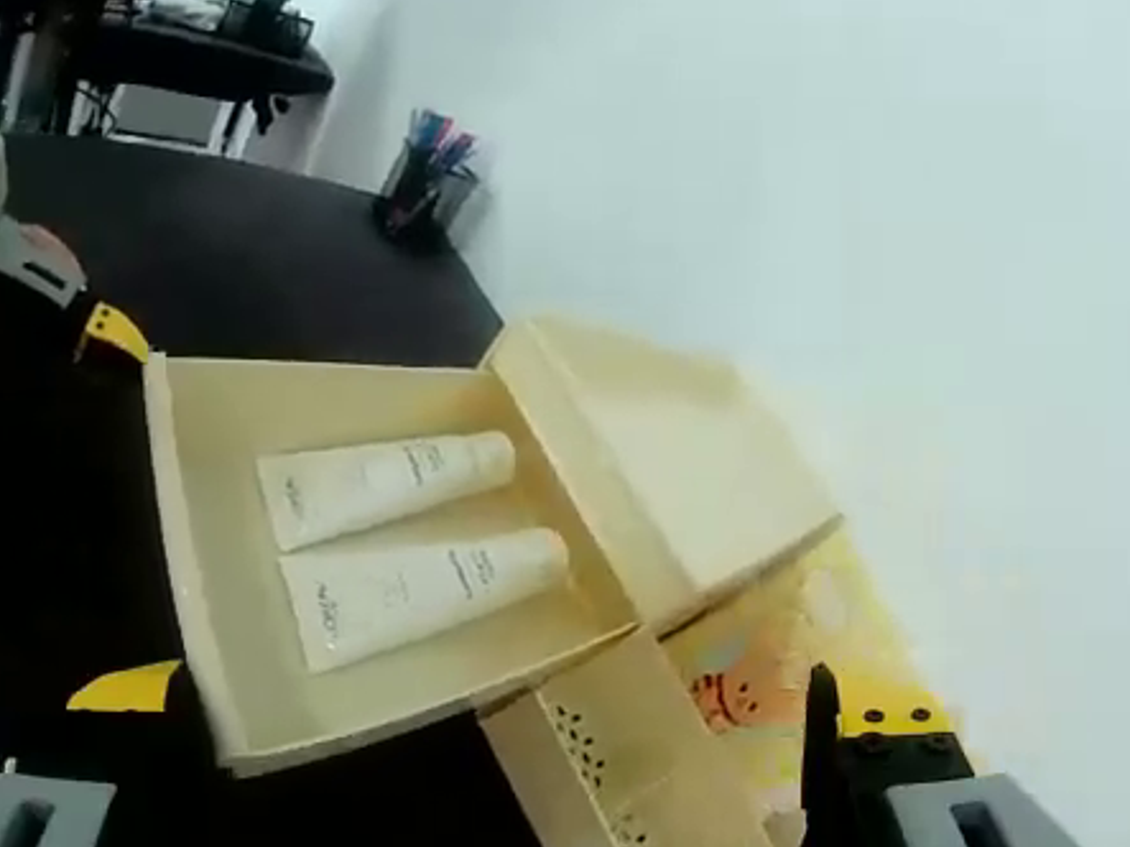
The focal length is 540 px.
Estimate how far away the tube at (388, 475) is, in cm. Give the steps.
True span ≈ 2.8 cm
Opposite edges: (384, 445), (394, 518)
Span in pixels = √((394 - 384)² + (518 - 445)²) = 74 px
Distance = focal length · true span / span in pixels = 540 · 2.8 / 74 = 20.4 cm
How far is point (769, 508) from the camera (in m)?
0.234
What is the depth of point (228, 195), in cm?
43.9
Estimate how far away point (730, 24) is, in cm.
34.2
